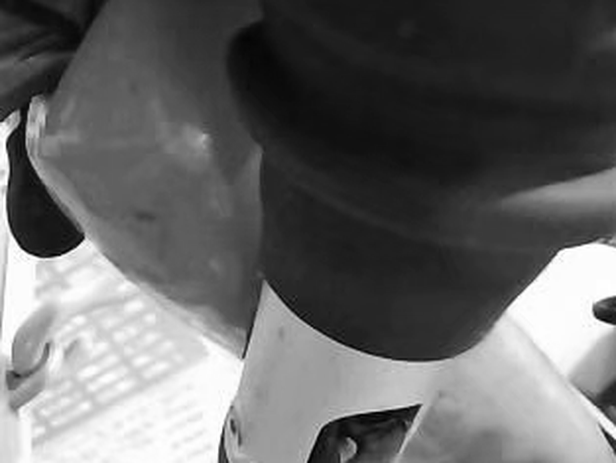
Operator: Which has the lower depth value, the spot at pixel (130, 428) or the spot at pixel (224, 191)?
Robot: The spot at pixel (224, 191) sits closer.
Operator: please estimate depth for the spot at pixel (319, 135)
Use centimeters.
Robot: Around 6.0 cm.
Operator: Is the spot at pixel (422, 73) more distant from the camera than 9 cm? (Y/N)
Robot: N
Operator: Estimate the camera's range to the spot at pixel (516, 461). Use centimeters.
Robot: It's 12.5 cm away.
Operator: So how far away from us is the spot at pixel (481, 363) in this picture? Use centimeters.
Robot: It's roughly 11.4 cm from the lens.
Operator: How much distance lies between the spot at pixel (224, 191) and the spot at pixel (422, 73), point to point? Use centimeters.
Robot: It comes to 3.3 cm.
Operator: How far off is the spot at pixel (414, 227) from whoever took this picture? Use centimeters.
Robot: The depth is 6.1 cm.
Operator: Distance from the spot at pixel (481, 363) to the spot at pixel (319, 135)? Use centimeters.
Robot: Estimated: 7.0 cm.
